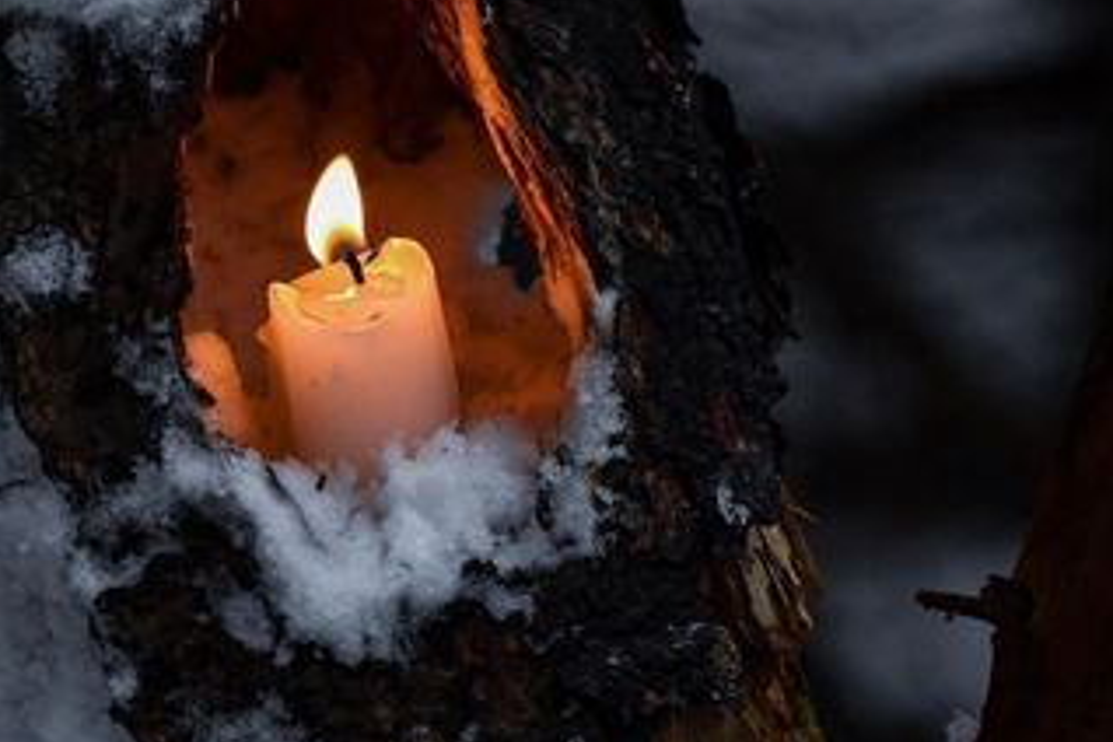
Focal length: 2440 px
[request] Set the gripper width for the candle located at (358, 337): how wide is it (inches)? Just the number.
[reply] 2
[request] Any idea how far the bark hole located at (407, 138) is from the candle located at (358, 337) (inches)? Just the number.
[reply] 5
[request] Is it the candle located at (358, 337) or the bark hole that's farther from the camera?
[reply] bark hole
